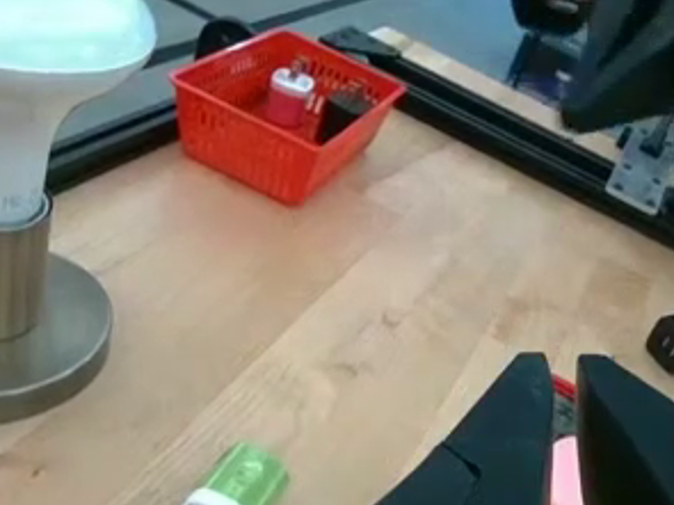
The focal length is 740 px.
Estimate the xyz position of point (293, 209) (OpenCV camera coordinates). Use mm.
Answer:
(-27, -29, 511)

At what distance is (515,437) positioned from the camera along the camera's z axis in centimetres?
7.5

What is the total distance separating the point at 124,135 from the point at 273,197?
0.097m

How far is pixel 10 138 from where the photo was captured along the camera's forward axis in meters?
0.286

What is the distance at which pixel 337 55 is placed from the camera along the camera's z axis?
58.7cm

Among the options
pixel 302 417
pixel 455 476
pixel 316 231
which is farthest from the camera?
pixel 316 231

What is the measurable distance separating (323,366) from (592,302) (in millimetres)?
219

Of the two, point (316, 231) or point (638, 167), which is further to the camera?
point (638, 167)

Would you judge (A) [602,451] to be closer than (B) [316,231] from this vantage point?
Yes

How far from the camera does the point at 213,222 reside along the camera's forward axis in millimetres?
479

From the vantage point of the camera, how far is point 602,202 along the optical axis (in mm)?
621

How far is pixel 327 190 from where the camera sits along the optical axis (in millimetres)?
539

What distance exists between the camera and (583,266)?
1.796 ft

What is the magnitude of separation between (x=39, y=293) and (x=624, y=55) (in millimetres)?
265

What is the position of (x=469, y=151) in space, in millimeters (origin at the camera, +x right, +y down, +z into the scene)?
(118, -89, 650)

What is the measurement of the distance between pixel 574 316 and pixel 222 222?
23.9 centimetres

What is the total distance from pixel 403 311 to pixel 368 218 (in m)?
0.095

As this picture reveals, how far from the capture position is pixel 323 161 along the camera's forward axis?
499 millimetres

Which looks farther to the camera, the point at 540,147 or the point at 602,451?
the point at 540,147

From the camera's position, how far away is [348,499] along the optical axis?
340 millimetres

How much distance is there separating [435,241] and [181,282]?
0.590 feet

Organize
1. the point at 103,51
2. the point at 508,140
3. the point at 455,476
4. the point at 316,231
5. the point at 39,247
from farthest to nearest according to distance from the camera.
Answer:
1. the point at 508,140
2. the point at 316,231
3. the point at 39,247
4. the point at 103,51
5. the point at 455,476

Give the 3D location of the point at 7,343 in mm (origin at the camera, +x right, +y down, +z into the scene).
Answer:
(-135, 39, 346)
